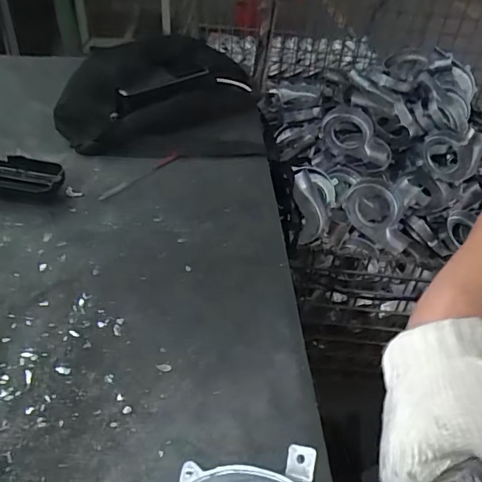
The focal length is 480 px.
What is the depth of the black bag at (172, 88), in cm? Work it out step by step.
Endpoints: (53, 111), (259, 111)
Real span ≈ 26.6 cm
Apparent span = 259 - 53 = 206 px
Distance = focal length · real span / apparent span = 480 · 26.6 / 206 = 62.0 cm
